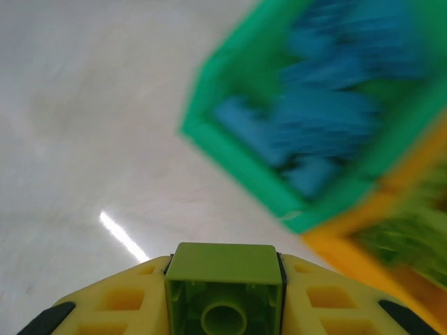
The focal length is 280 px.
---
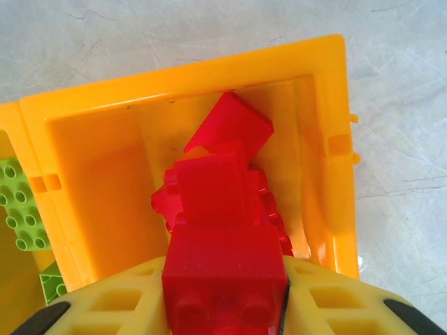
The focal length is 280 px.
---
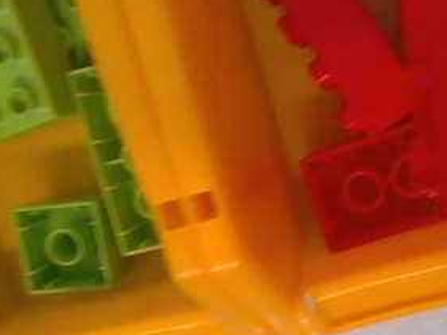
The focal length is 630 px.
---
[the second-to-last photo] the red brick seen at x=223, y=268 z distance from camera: 7.0 centimetres
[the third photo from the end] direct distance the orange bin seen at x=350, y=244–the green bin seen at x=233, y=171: 9.3 centimetres
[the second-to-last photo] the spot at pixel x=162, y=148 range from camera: 18.1 centimetres
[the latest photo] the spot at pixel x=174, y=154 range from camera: 15.1 centimetres
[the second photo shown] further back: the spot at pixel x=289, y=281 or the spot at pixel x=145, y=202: The spot at pixel x=145, y=202
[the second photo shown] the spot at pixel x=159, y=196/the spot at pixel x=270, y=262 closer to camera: The spot at pixel x=270, y=262
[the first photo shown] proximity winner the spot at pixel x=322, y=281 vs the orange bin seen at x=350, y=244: The spot at pixel x=322, y=281
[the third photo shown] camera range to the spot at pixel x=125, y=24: 15.1 centimetres
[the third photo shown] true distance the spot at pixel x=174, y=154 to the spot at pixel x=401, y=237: 8.0 centimetres
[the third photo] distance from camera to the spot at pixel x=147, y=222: 21.9 centimetres
